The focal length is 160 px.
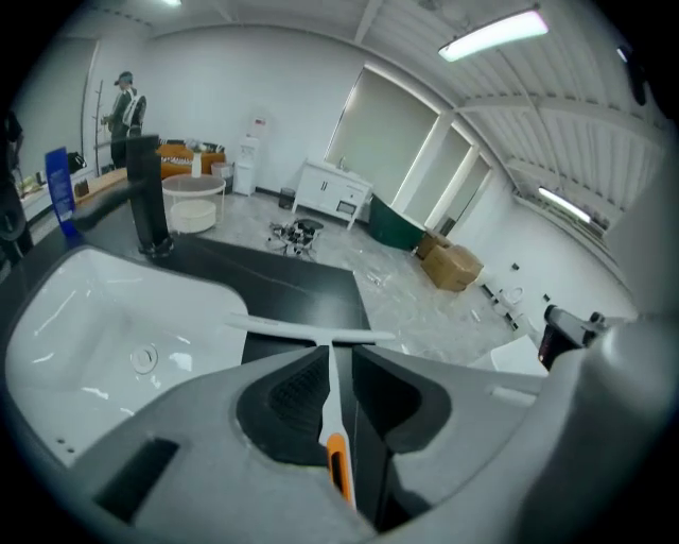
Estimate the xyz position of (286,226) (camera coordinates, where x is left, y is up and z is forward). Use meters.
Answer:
(0.626, 0.479, 1.745)

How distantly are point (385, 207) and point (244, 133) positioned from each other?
241.3cm

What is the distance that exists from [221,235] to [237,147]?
1.798m

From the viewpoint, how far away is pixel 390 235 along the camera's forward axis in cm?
266.3

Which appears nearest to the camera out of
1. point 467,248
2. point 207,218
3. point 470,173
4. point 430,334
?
point 207,218

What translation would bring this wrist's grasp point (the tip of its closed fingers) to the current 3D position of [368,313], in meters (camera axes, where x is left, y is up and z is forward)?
(-0.232, -0.350, 1.269)

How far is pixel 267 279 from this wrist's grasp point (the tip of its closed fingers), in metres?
0.230

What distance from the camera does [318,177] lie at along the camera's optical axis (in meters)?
2.060

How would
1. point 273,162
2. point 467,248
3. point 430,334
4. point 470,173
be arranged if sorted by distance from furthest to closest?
point 467,248
point 470,173
point 273,162
point 430,334

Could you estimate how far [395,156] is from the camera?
246.5 cm

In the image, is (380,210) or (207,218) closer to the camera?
(207,218)

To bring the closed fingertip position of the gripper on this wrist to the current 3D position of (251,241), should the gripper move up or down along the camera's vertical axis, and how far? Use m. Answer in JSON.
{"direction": "up", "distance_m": 0.326}

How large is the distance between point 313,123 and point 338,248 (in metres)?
2.023

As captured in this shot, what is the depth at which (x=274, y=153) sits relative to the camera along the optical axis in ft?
7.032

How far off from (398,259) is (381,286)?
3.169 feet

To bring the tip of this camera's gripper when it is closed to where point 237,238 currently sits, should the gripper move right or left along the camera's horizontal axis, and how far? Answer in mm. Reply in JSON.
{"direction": "left", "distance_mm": 1058}

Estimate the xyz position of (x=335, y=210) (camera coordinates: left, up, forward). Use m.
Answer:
(0.093, 0.913, 2.441)

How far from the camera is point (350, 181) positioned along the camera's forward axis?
2145 millimetres

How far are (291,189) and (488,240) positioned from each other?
16.127 ft

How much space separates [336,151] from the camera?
2314mm

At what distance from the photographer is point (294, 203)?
2.267 meters

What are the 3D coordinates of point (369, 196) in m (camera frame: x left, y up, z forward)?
(-0.514, 1.332, 2.761)

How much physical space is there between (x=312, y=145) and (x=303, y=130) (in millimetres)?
274

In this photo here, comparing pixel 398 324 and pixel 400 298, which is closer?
pixel 398 324

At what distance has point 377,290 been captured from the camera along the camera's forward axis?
66.28 inches

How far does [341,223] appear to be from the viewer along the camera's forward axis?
2736mm
